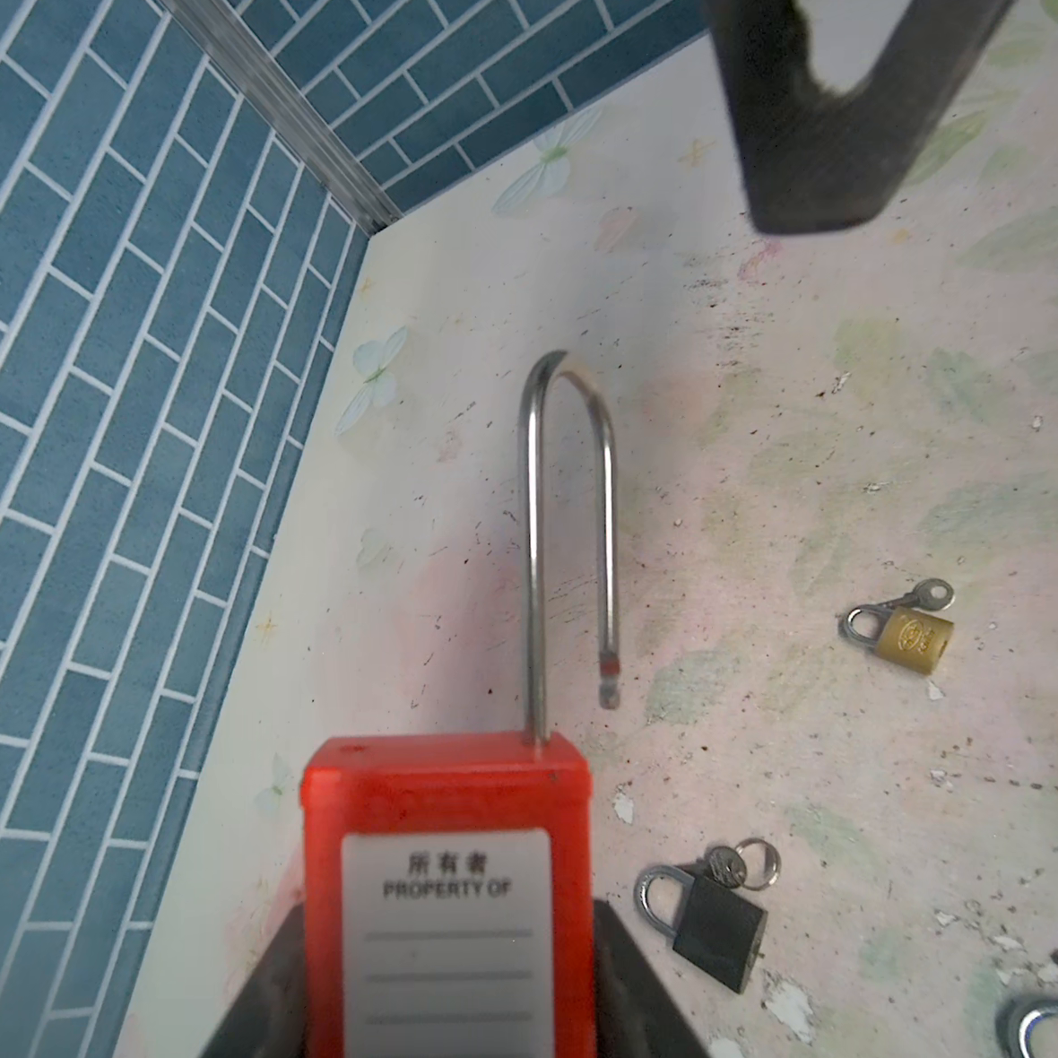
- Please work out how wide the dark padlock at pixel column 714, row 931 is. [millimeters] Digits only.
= 33
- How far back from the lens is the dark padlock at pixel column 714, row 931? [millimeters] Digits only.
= 249
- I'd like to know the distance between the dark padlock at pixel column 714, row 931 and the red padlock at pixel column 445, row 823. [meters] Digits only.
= 0.229
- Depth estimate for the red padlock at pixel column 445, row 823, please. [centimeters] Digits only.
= 7.9
